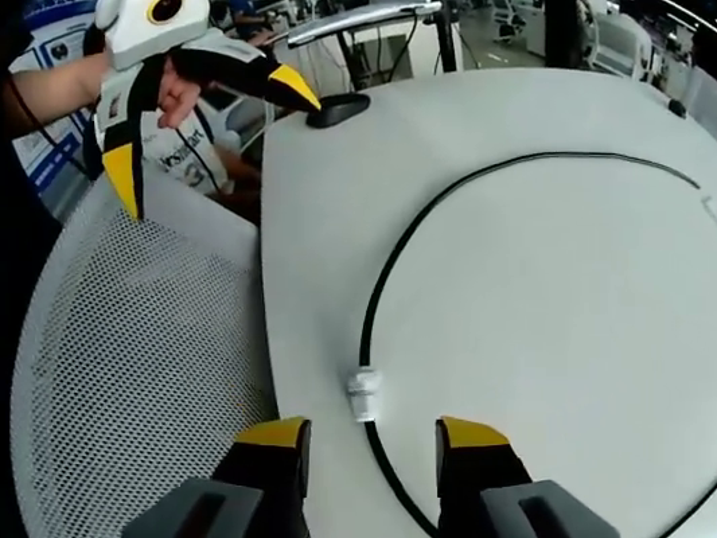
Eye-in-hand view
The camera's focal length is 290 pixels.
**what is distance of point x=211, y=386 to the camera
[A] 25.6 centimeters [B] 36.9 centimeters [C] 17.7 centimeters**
C

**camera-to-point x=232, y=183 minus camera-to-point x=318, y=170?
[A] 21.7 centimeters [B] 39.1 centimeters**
B

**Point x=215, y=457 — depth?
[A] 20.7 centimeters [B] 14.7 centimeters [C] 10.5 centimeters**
B

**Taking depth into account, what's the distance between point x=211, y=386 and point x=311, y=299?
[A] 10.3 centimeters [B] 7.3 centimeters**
A

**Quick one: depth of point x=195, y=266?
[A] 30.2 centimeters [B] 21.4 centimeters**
B

